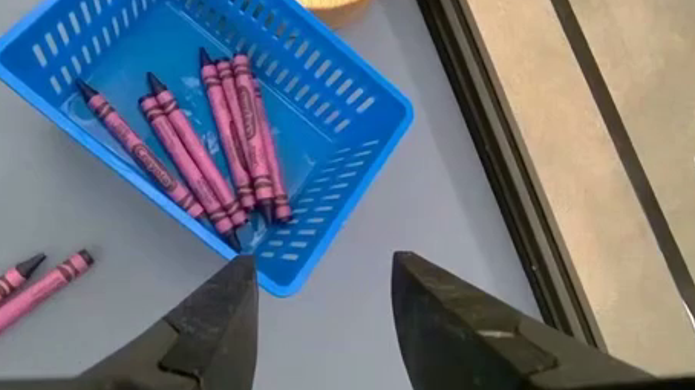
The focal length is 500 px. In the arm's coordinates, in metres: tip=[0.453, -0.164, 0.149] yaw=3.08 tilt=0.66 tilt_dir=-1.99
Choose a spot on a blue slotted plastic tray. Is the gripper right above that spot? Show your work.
Blue slotted plastic tray: pixel (326, 81)
Spot straight below the gripper: (217, 306)
Offset right in the image ~ 0.046 m
Offset up in the image ~ 0.111 m
Image right, in the arm's axes = (cos(yaw), sin(yaw)) = (cos(3.08), sin(3.08)) = (-0.998, 0.062)
Image up, in the arm's axes = (-sin(yaw), cos(yaw)) = (-0.062, -0.998)
Move = offset right * image right + offset up * image up = 0.046 * (-0.998, 0.062) + 0.111 * (-0.062, -0.998) = (-0.053, -0.108) m
New position = tip + move = (0.453, -0.164) + (-0.053, -0.108) = (0.400, -0.272) m
Length of the move = sqrt((-0.053)**2 + (-0.108)**2) = 0.120 m
Lined up (within 0.02 m)? 0.120 >= 0.02, so no
